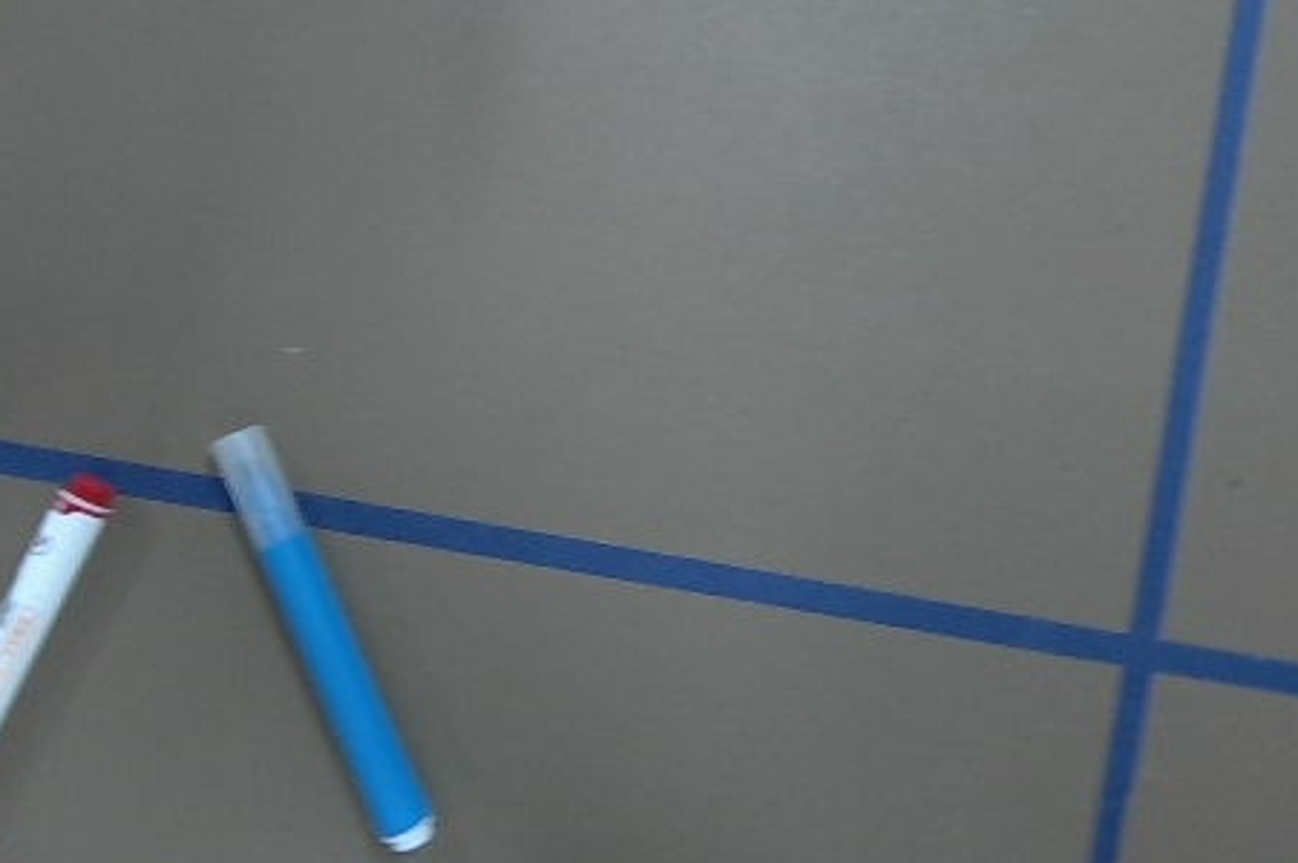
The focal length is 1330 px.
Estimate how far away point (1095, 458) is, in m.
0.431
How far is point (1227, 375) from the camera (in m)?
0.435
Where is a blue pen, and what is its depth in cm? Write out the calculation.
Pixel: (341, 677)
Edge pixels: (232, 435), (416, 848)
Apparent size = √((416 − 232)² + (848 − 435)²) = 452 px
Real size ≈ 13.7 cm
Distance = focal length × real size / apparent size = 1330 × 13.7 / 452 = 40.3 cm
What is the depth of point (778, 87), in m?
0.433
